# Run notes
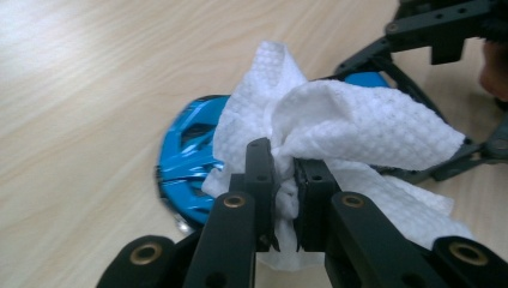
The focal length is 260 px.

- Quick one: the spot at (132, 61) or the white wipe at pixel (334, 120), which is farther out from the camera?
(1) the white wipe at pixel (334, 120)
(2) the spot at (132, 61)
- 2
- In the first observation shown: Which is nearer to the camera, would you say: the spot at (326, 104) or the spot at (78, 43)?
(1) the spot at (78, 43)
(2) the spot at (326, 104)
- 2
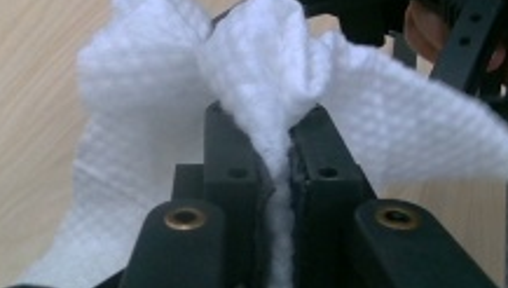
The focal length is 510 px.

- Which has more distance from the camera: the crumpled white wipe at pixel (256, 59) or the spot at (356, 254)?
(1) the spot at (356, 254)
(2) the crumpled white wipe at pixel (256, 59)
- 2
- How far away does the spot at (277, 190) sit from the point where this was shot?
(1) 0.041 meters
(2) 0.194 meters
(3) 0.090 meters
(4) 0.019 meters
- 3
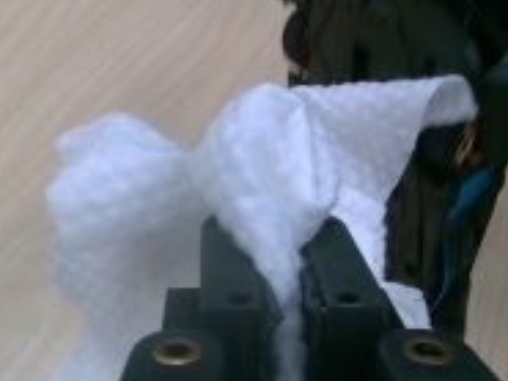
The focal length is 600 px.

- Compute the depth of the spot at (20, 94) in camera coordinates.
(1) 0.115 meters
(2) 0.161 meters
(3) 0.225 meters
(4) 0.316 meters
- 4
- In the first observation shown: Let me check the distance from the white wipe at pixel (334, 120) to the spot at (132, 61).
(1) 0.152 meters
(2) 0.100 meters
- 1
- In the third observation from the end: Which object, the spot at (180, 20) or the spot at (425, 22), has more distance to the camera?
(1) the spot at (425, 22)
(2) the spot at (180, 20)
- 2
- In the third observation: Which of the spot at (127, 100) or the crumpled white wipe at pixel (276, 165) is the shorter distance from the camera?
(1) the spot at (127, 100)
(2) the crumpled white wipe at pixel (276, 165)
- 2
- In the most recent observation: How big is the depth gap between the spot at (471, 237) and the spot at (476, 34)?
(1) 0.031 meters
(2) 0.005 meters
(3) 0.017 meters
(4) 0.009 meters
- 1
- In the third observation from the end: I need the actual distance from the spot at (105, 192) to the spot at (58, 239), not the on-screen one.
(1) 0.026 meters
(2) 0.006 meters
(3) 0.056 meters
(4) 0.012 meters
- 1
